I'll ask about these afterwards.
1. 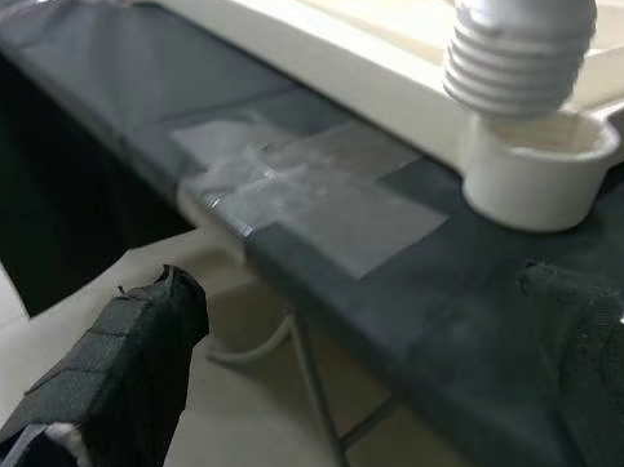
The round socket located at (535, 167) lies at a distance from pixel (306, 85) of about 194 mm.
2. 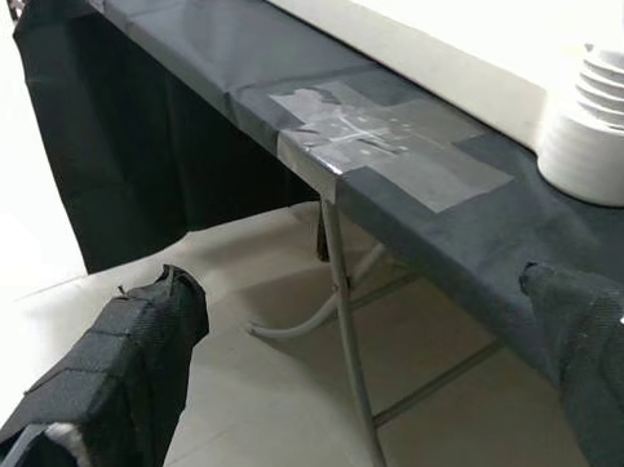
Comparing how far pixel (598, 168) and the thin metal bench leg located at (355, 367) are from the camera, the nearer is pixel (598, 168).
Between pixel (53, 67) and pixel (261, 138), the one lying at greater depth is pixel (53, 67).
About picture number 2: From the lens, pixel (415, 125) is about 305 mm away.
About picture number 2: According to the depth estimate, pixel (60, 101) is 790 mm from the camera.
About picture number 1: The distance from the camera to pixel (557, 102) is 194 mm.
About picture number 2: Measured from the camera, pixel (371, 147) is 280 mm away.
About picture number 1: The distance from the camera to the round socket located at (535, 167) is 198 mm.
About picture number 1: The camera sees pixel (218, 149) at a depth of 279 mm.
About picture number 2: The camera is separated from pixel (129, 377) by 74 mm.
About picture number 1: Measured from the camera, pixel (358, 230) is 218 mm away.
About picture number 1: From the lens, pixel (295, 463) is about 844 mm away.
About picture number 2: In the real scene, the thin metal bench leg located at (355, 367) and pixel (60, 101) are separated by 587 mm, point to point.
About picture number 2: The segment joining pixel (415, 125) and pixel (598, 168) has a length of 108 mm.
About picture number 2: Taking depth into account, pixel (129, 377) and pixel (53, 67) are 815 mm apart.
